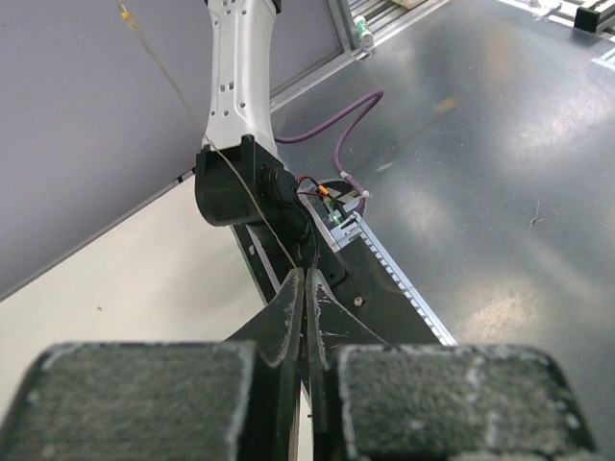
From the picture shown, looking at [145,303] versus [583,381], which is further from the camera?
[145,303]

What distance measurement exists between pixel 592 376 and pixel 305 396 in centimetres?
30.4

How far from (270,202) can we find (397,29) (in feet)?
1.538

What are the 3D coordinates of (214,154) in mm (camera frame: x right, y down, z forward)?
(-92, -76, 359)

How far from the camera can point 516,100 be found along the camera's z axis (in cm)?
46.0

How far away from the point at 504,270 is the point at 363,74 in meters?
0.399

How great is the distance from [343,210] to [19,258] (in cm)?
61.2

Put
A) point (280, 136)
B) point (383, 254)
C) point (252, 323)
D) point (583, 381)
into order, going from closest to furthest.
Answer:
point (252, 323), point (583, 381), point (383, 254), point (280, 136)

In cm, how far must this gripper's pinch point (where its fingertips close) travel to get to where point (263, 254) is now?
32.8

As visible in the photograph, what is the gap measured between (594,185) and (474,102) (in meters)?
0.185

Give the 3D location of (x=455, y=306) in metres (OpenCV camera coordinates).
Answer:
(0.135, 0.069, 0.349)

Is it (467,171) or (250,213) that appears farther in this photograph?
(467,171)

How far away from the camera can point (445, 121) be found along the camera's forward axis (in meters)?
0.483

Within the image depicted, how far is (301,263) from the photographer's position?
1.397 ft

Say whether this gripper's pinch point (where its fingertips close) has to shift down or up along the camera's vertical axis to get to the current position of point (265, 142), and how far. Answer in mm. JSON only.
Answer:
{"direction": "up", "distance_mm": 106}

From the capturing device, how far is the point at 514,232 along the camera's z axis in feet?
1.204

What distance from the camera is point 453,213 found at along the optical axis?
0.404m

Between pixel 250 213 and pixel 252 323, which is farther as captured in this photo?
pixel 250 213

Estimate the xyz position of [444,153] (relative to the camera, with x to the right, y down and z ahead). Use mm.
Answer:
(162, -98, 454)

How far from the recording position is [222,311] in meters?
0.453

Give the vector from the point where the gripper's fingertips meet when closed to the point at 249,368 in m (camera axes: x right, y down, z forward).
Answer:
(-0.004, -0.005, -0.114)

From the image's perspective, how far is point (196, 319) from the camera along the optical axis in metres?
0.460

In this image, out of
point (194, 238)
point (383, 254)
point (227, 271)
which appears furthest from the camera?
point (194, 238)

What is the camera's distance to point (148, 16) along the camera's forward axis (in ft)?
1.717

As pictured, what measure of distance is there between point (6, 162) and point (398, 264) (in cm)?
60.1

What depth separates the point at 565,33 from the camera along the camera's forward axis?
1.617 feet

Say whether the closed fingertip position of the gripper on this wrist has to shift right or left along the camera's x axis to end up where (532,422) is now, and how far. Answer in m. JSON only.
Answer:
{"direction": "right", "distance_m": 0.020}
